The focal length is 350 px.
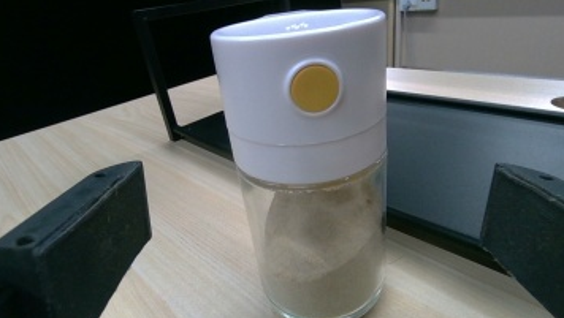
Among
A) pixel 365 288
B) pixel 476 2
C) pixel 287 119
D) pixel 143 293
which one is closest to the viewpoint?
pixel 287 119

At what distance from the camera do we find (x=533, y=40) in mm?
1267

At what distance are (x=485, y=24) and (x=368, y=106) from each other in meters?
1.513

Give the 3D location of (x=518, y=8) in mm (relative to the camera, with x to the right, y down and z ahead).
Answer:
(871, -554, 1244)

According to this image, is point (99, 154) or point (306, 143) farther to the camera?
point (99, 154)

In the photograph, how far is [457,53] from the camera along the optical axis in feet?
4.703

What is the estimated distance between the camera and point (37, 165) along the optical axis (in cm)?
40.3

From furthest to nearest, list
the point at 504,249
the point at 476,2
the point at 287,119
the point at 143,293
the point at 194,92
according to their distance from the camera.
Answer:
the point at 476,2
the point at 194,92
the point at 143,293
the point at 287,119
the point at 504,249

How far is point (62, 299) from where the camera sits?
0.200ft

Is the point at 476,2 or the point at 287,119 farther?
the point at 476,2

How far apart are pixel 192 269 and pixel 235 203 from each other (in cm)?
7.4

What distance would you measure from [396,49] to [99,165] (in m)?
1.513

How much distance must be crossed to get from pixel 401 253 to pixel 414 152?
0.123 metres

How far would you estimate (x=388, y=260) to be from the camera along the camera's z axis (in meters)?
0.208

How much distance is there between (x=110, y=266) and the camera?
76 millimetres

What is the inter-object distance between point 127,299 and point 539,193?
8.27 inches

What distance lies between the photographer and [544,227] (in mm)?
73

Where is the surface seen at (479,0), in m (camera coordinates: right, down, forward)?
(0.757, -0.608, 1.297)

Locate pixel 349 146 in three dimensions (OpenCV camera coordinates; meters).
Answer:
(0.024, -0.005, 0.123)

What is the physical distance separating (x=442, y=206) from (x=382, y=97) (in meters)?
0.141

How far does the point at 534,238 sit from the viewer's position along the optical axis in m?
0.075

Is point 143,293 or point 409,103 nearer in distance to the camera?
point 143,293

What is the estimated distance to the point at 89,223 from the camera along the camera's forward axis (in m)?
0.068
